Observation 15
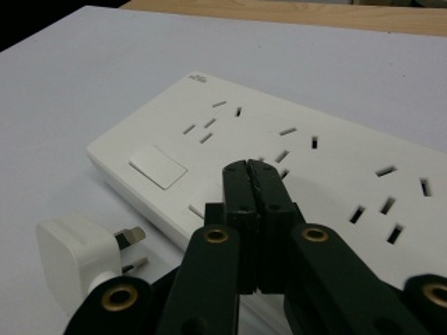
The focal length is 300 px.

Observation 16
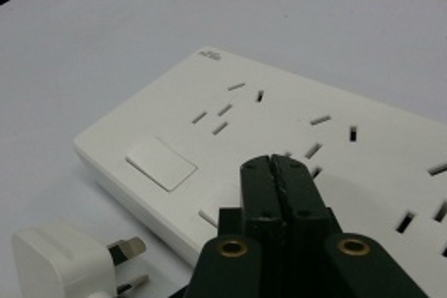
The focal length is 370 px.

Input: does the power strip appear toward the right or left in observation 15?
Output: Right.
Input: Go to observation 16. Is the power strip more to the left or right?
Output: Right.
